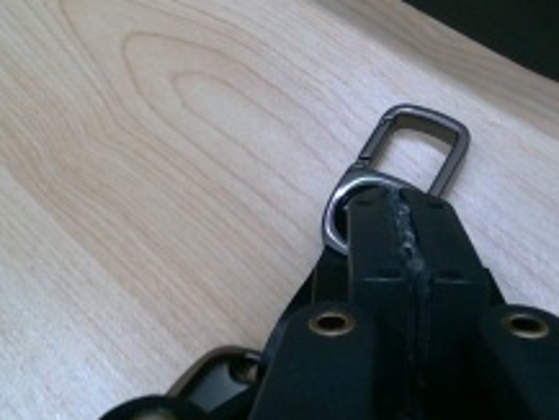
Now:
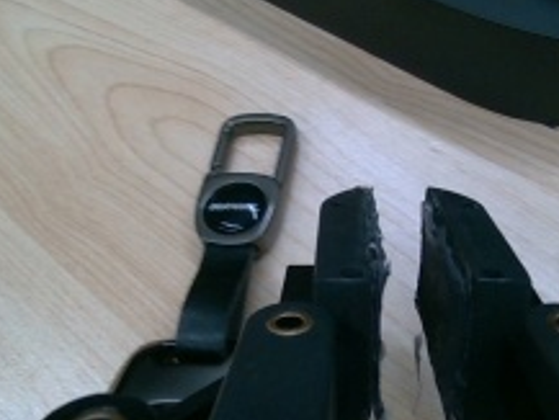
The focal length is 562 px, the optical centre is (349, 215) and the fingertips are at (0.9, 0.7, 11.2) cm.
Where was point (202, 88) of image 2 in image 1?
[229, 41]
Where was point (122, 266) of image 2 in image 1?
[136, 237]
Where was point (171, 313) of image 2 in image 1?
[189, 292]
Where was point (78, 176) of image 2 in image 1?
[89, 134]
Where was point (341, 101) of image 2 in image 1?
[386, 63]
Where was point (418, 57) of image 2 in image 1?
[472, 16]
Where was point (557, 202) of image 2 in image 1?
out of view
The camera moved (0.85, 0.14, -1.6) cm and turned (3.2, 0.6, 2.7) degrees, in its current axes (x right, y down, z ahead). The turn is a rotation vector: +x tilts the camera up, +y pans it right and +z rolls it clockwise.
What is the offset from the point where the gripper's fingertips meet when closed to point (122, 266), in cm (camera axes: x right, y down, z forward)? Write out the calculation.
In image 1: (136, 237)
Lens distortion: small
Corrected for the turn = (136, 237) rotated by (-3.2, -0.6, -2.7) degrees = (130, 279)
Parallax in y = 279 - 266 = 13 px
Pixels from centre = 279 - 215 = 64 px
Depth = (focal length * move down - pixels from centre * move ahead) / parallax = (562 * 0.14 - 64 * (-1.6)) / 13 = (78.68 - (-102.4)) / 13 = 181.08 / 13 = 13.9 cm
Right of the camera = (x - centre x) * depth / focal length = (122 - 349) * 13.9 / 562 = -5.6 cm
Down from the camera = (y - centre y) * depth / focal length = (266 - 215) * 13.9 / 562 = 1.3 cm
Offset = (right, down, depth) - fingertips = (-5.6, 1.3, 13.9) - (0.9, 0.7, 11.2) = (-6.5, 0.6, 2.7) cm
Between the fingers? no
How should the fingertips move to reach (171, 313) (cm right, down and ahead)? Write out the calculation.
In image 1: (189, 292)
Lens distortion: small
Corrected for the turn = (189, 292) rotated by (-3.2, -0.6, -2.7) degrees = (186, 332)
Parallax in y = 332 - 313 = 19 px
Pixels from centre = 332 - 215 = 117 px
Depth = (focal length * move down - pixels from centre * move ahead) / parallax = (562 * 0.14 - 117 * (-1.6)) / 19 = (78.68 - (-187.2)) / 19 = 265.88 / 19 = 14.0 cm
Right of the camera = (x - centre x) * depth / focal length = (171 - 349) * 14.0 / 562 = -4.4 cm
Down from the camera = (y - centre y) * depth / focal length = (313 - 215) * 14.0 / 562 = 2.4 cm
Offset = (right, down, depth) - fingertips = (-4.4, 2.4, 14.0) - (0.9, 0.7, 11.2) = (-5.3, 1.7, 2.8) cm
Between the fingers? no
